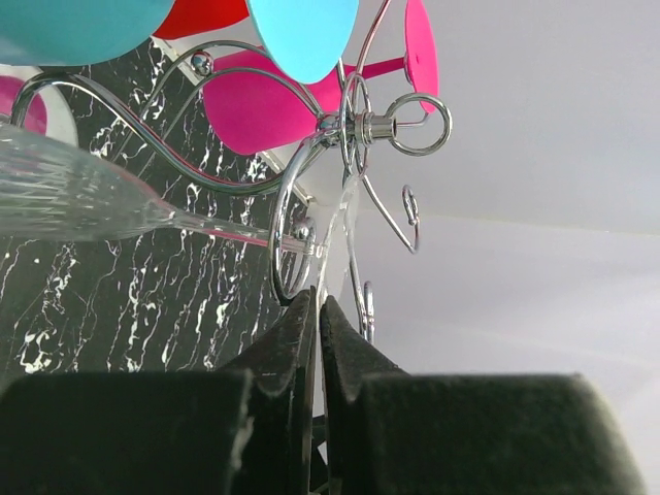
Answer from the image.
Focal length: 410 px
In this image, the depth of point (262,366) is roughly 8.3 cm.
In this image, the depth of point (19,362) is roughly 37.2 cm.
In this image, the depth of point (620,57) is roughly 42.5 cm.
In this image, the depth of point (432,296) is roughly 85.3 cm.
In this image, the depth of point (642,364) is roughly 68.4 cm.
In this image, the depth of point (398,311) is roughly 86.6 cm.
